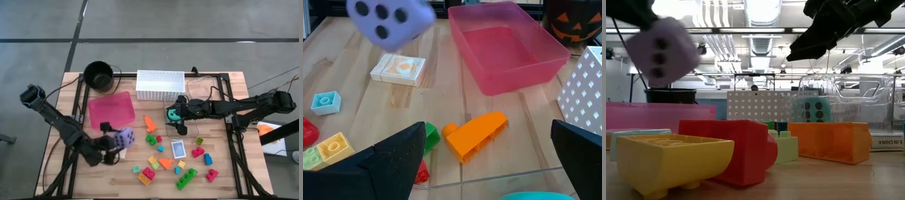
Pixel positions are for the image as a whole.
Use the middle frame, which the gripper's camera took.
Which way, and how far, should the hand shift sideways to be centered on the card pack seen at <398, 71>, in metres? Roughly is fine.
Left: 0.16 metres

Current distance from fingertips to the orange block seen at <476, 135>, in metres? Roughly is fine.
0.16 metres

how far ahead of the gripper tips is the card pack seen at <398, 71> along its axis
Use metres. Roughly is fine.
0.26 metres

